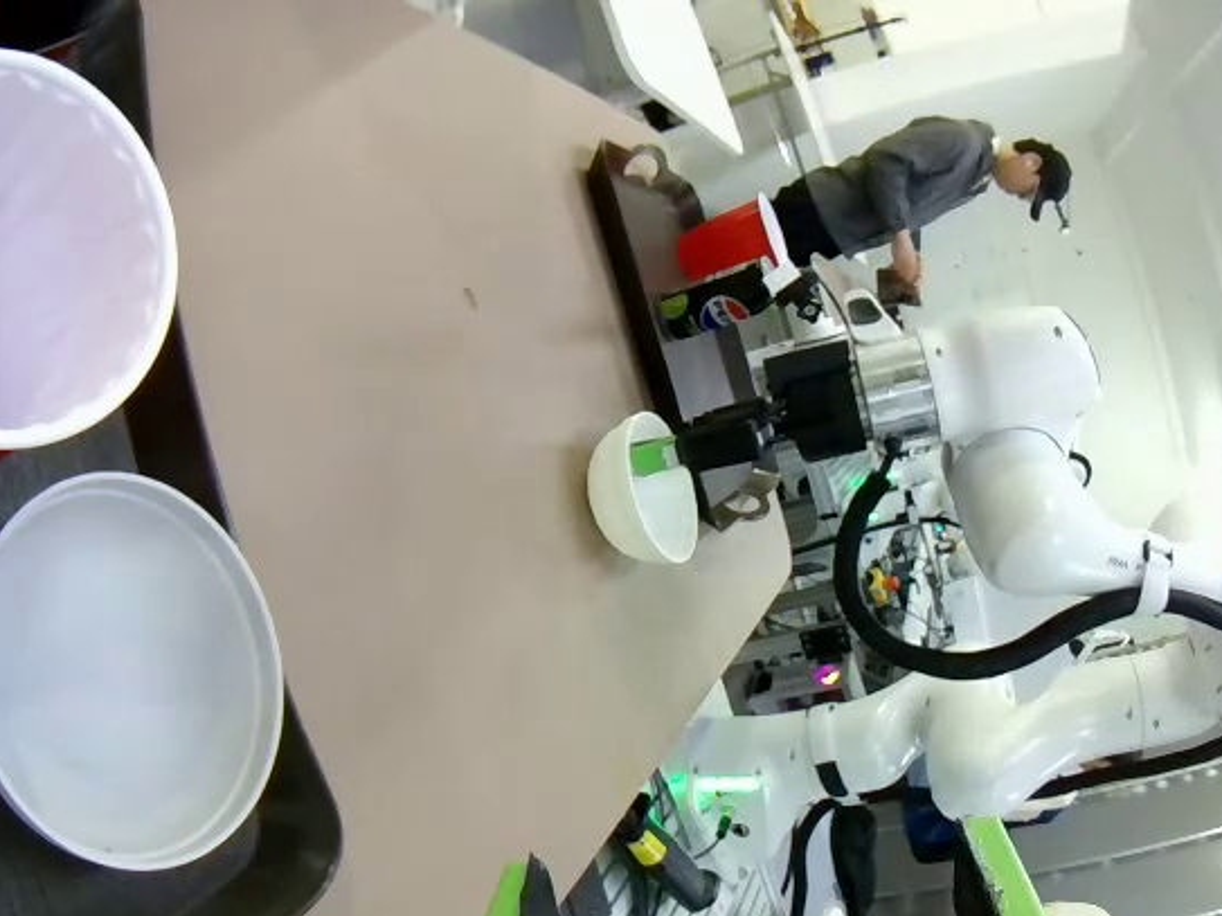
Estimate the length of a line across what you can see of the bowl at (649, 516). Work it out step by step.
Actual size ≈ 10.5 cm
Opposite edges: (613, 431), (673, 562)
Size in pixels = sqrt((673 - 613)^2 + (562 - 431)^2) = 144 px
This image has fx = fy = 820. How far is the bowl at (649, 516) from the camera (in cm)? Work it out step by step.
Distance from the camera = focal length * actual size / size in pixels = 820 * 10.5 / 144 = 59.8 cm
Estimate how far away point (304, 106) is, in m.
0.38
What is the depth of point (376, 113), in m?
0.44
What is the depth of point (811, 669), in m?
3.32
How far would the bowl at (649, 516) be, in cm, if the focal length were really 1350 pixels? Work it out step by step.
Distance from the camera = focal length * actual size / size in pixels = 1350 * 10.5 / 144 = 98.4 cm
